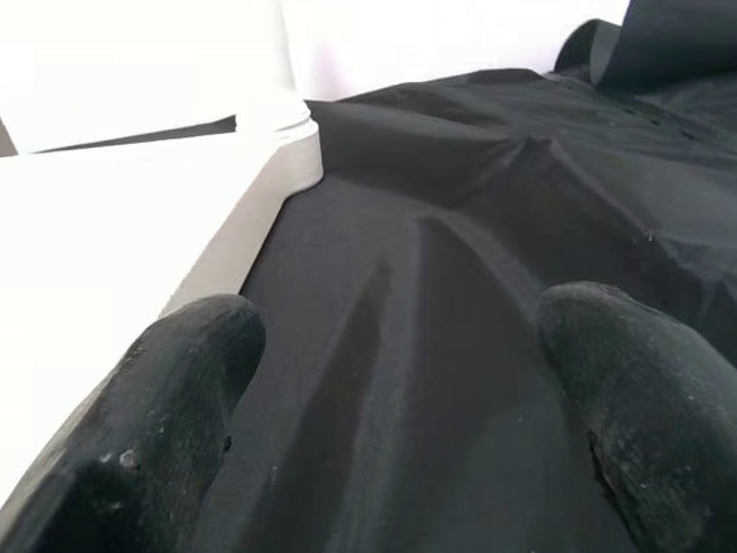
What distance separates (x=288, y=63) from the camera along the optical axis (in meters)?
0.456

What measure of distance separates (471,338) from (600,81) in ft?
0.934

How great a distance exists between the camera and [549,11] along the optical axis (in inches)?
17.47

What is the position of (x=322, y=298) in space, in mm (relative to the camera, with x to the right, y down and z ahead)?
(-21, 10, 234)

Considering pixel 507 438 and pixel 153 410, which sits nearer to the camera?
pixel 153 410

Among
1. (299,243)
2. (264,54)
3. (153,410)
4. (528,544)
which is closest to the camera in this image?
(153,410)

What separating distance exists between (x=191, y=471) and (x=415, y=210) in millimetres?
241

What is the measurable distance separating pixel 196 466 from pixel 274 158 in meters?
0.258

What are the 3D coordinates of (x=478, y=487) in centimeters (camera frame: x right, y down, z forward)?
(3.1, 5.9, 14.6)

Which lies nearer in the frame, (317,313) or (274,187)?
(317,313)

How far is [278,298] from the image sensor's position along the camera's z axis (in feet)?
0.786

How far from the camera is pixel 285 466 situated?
0.160 m

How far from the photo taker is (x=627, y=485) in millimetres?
75

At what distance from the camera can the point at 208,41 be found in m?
0.444

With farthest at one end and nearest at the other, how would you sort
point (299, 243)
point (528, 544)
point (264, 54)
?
point (264, 54)
point (299, 243)
point (528, 544)

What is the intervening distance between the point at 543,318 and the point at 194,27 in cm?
44.6

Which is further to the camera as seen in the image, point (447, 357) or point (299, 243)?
point (299, 243)

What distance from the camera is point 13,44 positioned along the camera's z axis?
1.439 ft

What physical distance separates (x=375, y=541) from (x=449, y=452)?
0.035 m

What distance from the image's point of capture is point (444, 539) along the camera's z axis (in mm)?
135

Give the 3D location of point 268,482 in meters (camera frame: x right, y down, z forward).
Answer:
(-0.030, 0.062, 0.155)

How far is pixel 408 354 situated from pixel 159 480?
0.461 ft

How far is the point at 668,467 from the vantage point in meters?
0.066
